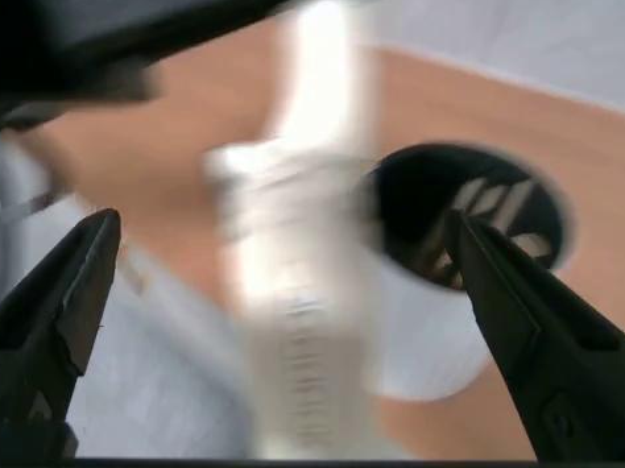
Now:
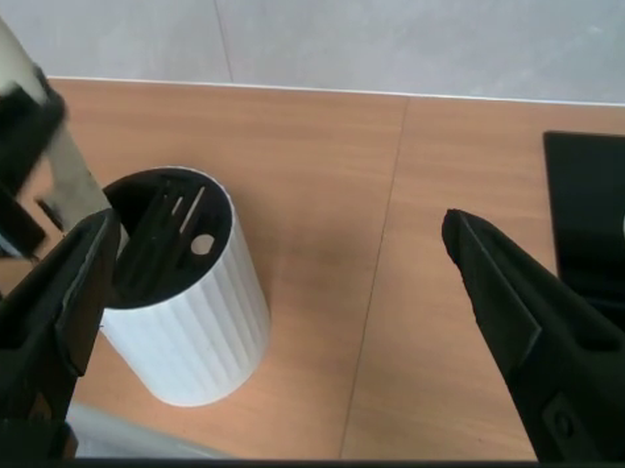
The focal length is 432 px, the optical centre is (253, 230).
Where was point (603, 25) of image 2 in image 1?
out of view
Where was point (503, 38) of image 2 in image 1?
out of view
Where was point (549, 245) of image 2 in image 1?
out of view
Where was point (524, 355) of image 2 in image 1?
on the gripper
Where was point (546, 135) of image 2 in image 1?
out of view
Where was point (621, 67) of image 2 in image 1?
out of view
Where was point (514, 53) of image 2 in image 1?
out of view
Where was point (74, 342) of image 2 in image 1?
on the gripper
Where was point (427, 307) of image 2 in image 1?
out of view
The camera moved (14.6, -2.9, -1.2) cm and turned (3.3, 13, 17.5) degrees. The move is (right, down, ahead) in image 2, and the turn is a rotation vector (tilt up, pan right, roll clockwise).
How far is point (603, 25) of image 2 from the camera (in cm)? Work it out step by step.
In image 1: out of view, so can't triangulate
Estimated depth ≈ 56.5 cm
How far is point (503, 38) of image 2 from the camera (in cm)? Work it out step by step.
In image 1: out of view, so can't triangulate
Estimated depth ≈ 61.2 cm
